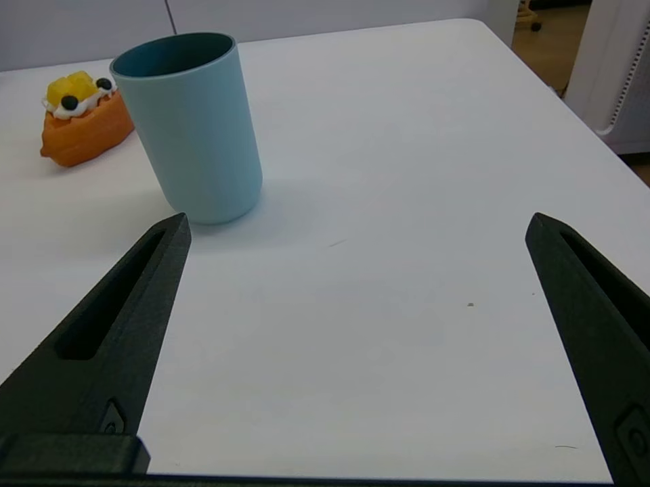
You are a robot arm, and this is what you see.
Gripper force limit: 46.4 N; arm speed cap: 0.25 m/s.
1. I'm trying to figure out if the grey-blue cup @ (189,125) or the surface at (103,240) is closer to the camera. Which?
the grey-blue cup @ (189,125)
2. What's the depth of the surface at (217,67) in this frame?
279 millimetres
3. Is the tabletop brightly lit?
Yes, the tabletop is evenly and fairly brightly lit.
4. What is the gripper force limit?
46.4 N
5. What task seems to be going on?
Possibly picking up a tabletop object
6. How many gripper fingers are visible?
Two gripper fingers are visible.
